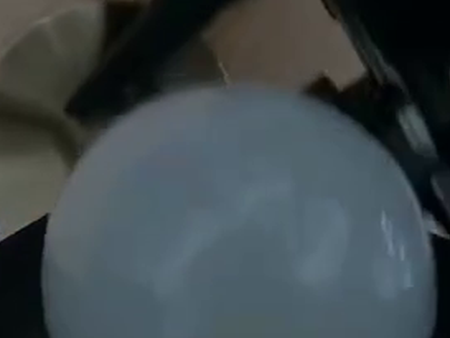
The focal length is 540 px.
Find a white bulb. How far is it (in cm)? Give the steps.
Position in the image: (238, 272)
Opposite edges: (45, 258), (431, 258)
Span in the image = 431 - 45 = 386 px
Actual span ~ 5.4 cm
Distance = focal length * actual span / span in the image = 540 * 5.4 / 386 = 7.6 cm
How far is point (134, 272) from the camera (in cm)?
7.1
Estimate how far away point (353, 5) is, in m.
0.129
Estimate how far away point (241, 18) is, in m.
0.209
